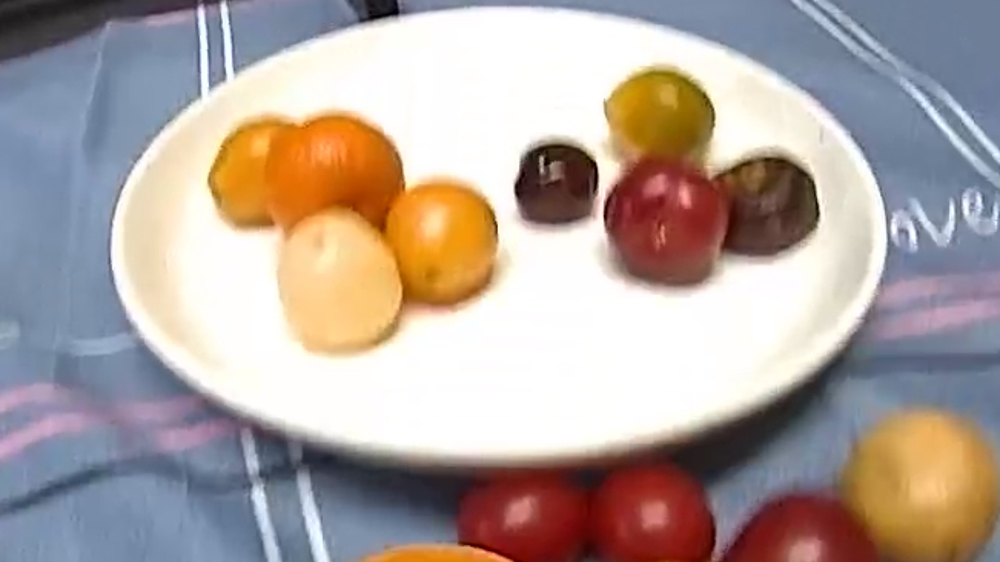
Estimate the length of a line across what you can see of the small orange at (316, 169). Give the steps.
Physical span ≈ 4.3 cm
Opposite edges: (264, 171), (402, 168)
Span in pixels = √((402 − 264)² + (171 − 168)²) = 138 px
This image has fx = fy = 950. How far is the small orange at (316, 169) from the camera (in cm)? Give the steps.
Distance from the camera = focal length × physical span / span in pixels = 950 × 4.3 / 138 = 29.6 cm
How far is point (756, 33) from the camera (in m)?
0.42
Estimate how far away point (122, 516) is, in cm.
25.0
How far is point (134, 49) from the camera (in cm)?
46.7
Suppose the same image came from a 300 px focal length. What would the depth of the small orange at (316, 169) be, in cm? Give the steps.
Distance from the camera = focal length × physical span / span in pixels = 300 × 4.3 / 138 = 9.3 cm
